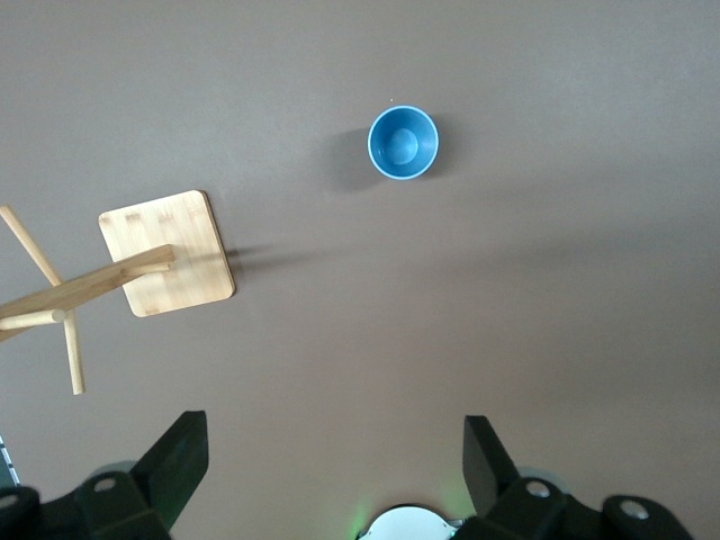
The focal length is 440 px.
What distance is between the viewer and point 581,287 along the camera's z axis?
620 mm

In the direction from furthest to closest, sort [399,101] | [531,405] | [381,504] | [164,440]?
[381,504] → [531,405] → [399,101] → [164,440]

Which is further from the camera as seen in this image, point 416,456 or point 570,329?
point 416,456

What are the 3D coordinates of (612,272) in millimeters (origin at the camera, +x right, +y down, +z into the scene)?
(352, -3, 613)

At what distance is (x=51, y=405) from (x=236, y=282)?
38.3cm

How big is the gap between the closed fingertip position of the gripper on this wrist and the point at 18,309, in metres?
0.318

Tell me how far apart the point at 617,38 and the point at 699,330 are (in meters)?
0.422

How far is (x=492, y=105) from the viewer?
0.565 metres

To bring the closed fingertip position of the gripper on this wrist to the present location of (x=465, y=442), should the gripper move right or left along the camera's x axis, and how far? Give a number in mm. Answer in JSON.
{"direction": "right", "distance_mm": 45}

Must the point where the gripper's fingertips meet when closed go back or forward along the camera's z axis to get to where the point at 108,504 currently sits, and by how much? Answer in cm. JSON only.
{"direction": "back", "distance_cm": 6.7}

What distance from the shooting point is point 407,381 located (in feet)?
2.183

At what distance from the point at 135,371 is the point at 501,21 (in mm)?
720

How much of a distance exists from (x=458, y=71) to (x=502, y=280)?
287 millimetres

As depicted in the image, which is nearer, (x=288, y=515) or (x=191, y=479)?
(x=191, y=479)

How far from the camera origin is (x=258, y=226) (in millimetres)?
615

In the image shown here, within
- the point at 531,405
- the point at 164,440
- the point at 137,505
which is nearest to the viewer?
the point at 137,505

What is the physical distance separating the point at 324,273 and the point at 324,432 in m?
0.260

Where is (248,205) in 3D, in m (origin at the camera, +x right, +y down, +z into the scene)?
(-0.161, -0.097, 0.608)

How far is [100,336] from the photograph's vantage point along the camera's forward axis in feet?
2.185

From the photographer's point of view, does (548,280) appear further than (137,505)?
Yes

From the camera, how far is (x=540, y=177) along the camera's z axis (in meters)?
0.585

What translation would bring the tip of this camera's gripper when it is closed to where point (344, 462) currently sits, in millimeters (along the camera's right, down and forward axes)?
(-20, 243, 541)

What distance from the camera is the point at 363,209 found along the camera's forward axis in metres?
0.604

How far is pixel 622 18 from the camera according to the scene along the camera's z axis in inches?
21.09

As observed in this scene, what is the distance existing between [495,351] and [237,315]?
38.7 cm

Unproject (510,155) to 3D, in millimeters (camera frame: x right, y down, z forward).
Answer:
(196, -159, 580)

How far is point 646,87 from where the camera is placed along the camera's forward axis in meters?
0.554
